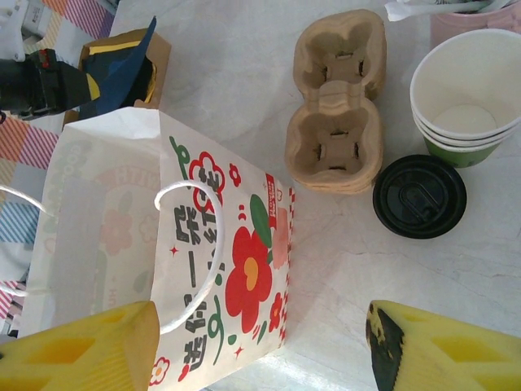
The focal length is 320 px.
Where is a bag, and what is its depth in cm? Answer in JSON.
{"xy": [100, 244], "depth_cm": 31.0}
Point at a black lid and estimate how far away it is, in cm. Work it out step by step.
Location: (420, 193)
Edges: (419, 155), (419, 238)
Span in the image = 238 - 155 = 83 px
Physical span ≈ 8.9 cm
Depth = focal length * physical span / span in the image = 320 * 8.9 / 83 = 34.3 cm
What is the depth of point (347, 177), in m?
0.341
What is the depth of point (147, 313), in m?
0.086
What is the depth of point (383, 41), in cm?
35.3
